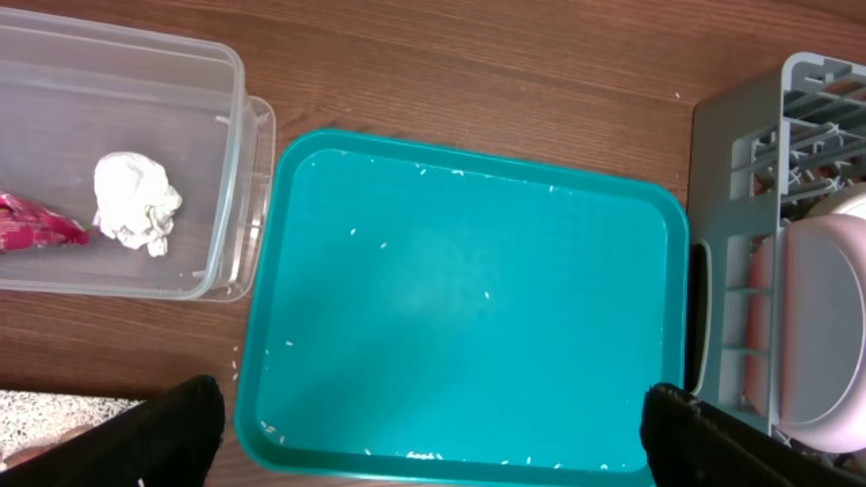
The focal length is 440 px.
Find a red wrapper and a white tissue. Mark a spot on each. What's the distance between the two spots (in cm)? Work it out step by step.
Red wrapper: at (34, 227), depth ≈ 34.1 cm
White tissue: at (140, 200), depth ≈ 34.8 cm
Gap in the image plane ≈ 8.1 cm
Depth gap = 34.8 - 34.1 = 0.7 cm
Straight-line distance = sqrt(gap in the image plane^2 + depth gap^2) = sqrt(8.1^2 + 0.7^2) = 8.1 cm
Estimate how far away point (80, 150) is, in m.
0.383
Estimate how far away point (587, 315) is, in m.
0.434
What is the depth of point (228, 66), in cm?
32.5
